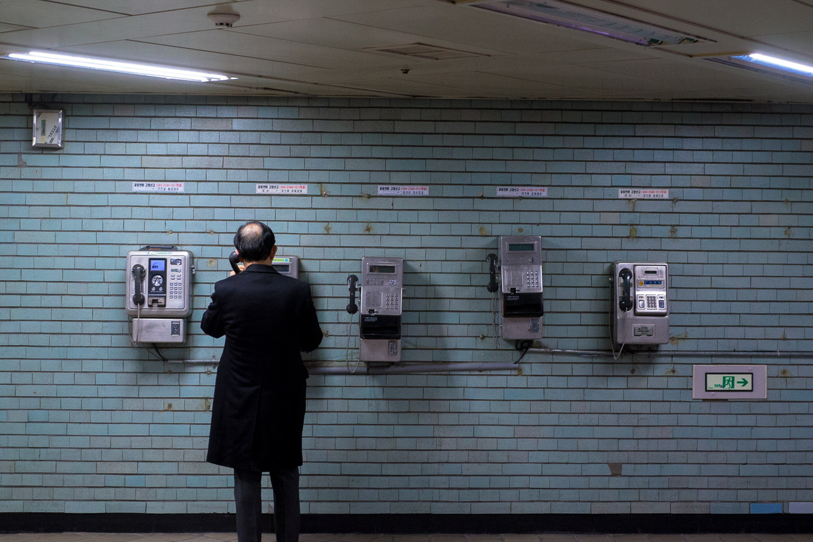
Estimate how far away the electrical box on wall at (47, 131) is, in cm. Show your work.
Edge pixels: (47, 109), (47, 147)
Real size ≈ 28.2 cm
Size in the image = 147 - 109 = 38 px
Focal length ≈ 920 px
Depth = focal length · real size / size in the image = 920 · 28.2 / 38 = 682.7 cm
